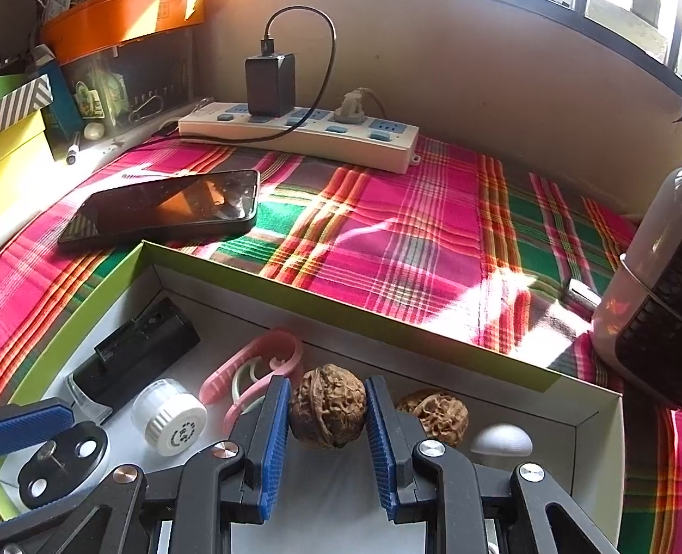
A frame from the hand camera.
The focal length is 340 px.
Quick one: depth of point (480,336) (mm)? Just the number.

167

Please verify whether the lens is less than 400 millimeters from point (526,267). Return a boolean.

True

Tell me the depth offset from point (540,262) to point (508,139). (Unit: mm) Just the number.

131

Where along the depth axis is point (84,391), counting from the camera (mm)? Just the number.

103

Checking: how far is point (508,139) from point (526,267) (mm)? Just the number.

226

